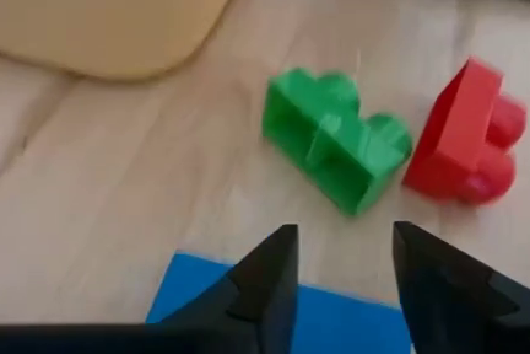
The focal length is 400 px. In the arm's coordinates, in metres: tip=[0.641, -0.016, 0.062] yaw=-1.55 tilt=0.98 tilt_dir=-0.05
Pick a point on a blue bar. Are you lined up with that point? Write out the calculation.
Blue bar: at (325, 325)
Spot straight below the gripper: (323, 290)
Gap right in the picture ~ 0.001 m
Gap up in the picture ~ -0.012 m
Picture right, in the arm's axes = (cos(yaw), sin(yaw)) = (cos(-1.55), sin(-1.55)) = (0.021, -1.000)
Picture up, in the arm's axes = (-sin(yaw), cos(yaw)) = (1.000, 0.021)
Move = gap right * picture right + gap up * picture up = 0.001 * (0.021, -1.000) + (-0.012) * (1.000, 0.021) = (-0.012, -0.001) m
New position = tip + move = (0.641, -0.016) + (-0.012, -0.001) = (0.629, -0.017) m
Length of the move = sqrt((-0.012)**2 + (-0.001)**2) = 0.012 m
Lined up (within 0.02 m)? 0.012 < 0.02, so yes
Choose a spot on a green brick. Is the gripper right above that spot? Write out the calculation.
Green brick: at (334, 134)
Spot straight below the gripper: (323, 290)
Gap right in the picture ~ 0.003 m
Gap up in the picture ~ 0.055 m
Picture right, in the arm's axes = (cos(yaw), sin(yaw)) = (cos(-1.55), sin(-1.55)) = (0.021, -1.000)
Picture up, in the arm's axes = (-sin(yaw), cos(yaw)) = (1.000, 0.021)
Move = gap right * picture right + gap up * picture up = 0.003 * (0.021, -1.000) + 0.055 * (1.000, 0.021) = (0.055, -0.002) m
New position = tip + move = (0.641, -0.016) + (0.055, -0.002) = (0.696, -0.018) m
Length of the move = sqrt(0.055**2 + (-0.002)**2) = 0.055 m
Lined up (within 0.02 m)? 0.055 >= 0.02, so no
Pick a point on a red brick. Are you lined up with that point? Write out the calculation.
Red brick: at (468, 134)
Spot straight below the gripper: (323, 290)
Gap right in the picture ~ 0.059 m
Gap up in the picture ~ 0.060 m
Picture right, in the arm's axes = (cos(yaw), sin(yaw)) = (cos(-1.55), sin(-1.55)) = (0.021, -1.000)
Picture up, in the arm's axes = (-sin(yaw), cos(yaw)) = (1.000, 0.021)
Move = gap right * picture right + gap up * picture up = 0.059 * (0.021, -1.000) + 0.060 * (1.000, 0.021) = (0.061, -0.058) m
New position = tip + move = (0.641, -0.016) + (0.061, -0.058) = (0.702, -0.074) m
Length of the move = sqrt(0.061**2 + (-0.058)**2) = 0.084 m
Lined up (within 0.02 m)? 0.084 >= 0.02, so no
